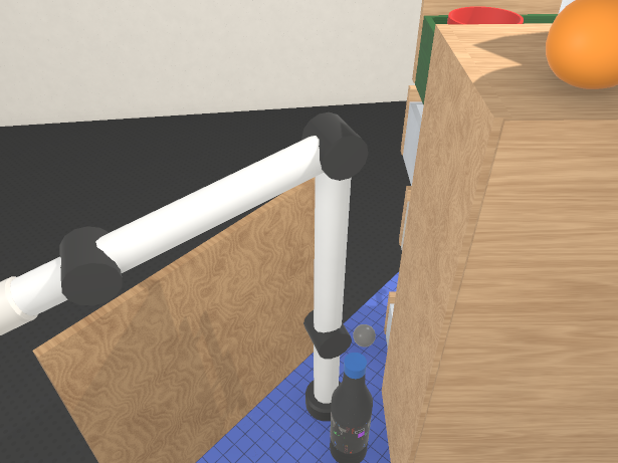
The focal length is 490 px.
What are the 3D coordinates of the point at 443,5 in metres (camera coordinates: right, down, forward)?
(0.166, -0.279, 0.610)

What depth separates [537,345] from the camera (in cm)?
47.8

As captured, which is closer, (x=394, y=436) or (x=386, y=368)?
(x=394, y=436)

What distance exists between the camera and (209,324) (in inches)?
44.72

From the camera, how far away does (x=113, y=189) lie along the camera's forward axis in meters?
2.683

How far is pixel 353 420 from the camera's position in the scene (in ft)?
2.273

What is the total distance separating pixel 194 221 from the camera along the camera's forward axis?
1.598ft

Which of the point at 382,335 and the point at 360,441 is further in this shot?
the point at 382,335

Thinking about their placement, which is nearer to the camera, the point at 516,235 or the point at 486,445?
the point at 516,235

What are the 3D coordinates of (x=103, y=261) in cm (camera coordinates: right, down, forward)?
(-19.0, 2.8, 45.6)

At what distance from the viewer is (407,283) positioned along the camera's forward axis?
63.4 cm

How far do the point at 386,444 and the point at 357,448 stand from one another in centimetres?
8.2

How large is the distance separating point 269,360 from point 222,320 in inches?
12.59

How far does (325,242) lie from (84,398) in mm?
631

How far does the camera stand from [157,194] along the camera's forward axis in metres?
2.643

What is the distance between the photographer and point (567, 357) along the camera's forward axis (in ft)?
1.606

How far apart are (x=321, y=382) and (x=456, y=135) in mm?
505

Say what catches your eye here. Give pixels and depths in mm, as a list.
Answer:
- ball (364,335): 929 mm
- bottle (351,413): 688 mm
